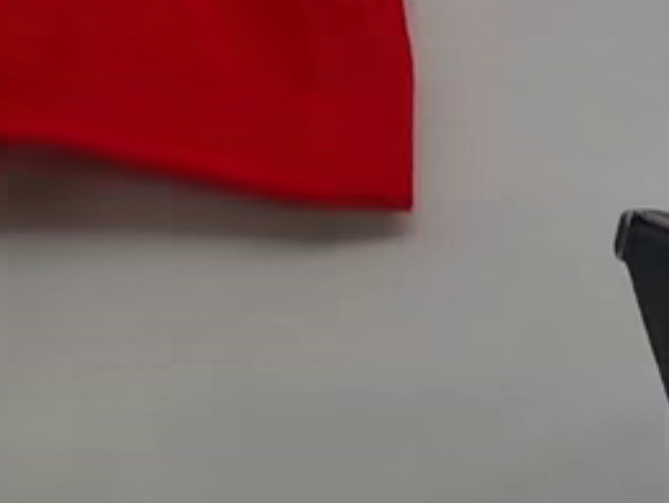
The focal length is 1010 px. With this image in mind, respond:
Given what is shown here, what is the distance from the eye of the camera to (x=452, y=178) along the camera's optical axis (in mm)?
157

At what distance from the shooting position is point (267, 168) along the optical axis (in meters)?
0.159

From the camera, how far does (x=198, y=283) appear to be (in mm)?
154

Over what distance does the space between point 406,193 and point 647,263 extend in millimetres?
55

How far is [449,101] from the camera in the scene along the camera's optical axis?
164 mm

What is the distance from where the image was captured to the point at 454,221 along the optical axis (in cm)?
15.3

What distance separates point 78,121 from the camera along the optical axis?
165 mm

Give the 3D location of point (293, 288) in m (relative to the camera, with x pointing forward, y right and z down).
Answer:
(0.151, -0.006, 0.005)

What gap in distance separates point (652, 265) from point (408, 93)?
0.069 metres

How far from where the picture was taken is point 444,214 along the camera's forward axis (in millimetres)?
154

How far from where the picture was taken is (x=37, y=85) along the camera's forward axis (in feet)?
0.558

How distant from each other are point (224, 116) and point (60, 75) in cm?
3.2

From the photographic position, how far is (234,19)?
17.5cm

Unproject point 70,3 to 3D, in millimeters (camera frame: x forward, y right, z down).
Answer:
(173, -47, -44)

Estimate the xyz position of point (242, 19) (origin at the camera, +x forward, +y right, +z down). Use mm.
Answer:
(175, -16, -41)
